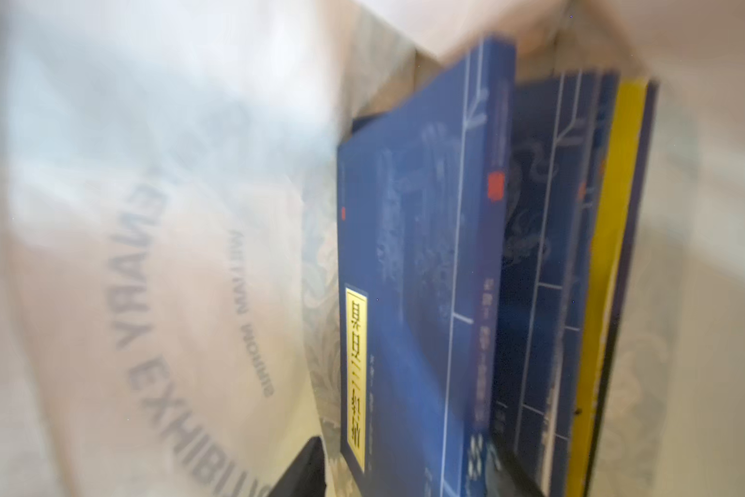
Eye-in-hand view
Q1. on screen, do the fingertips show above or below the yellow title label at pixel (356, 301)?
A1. below

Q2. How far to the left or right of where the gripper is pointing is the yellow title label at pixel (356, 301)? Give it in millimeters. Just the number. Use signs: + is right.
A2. -28

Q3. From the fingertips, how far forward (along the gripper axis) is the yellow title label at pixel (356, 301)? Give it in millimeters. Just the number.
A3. 79

